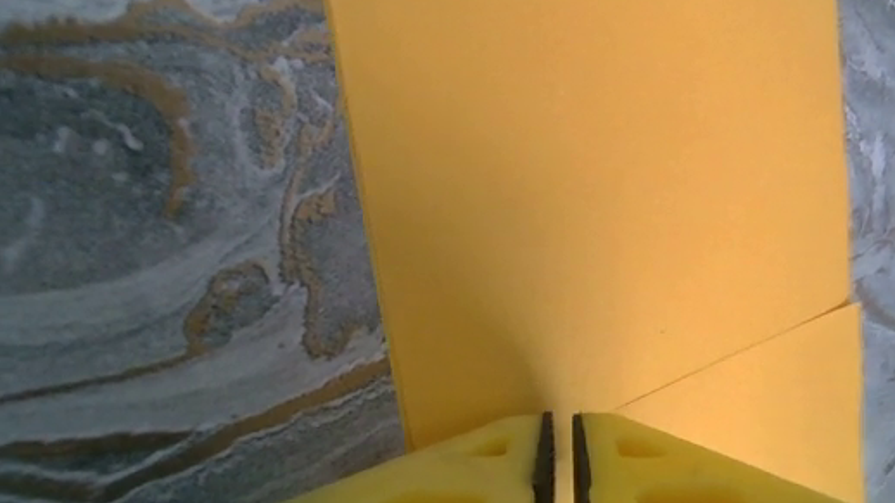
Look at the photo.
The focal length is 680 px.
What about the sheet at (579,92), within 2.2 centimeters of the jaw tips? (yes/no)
no
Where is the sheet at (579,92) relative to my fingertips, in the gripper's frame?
right by 0.2 centimeters, up by 4.4 centimeters, forward by 2.3 centimeters
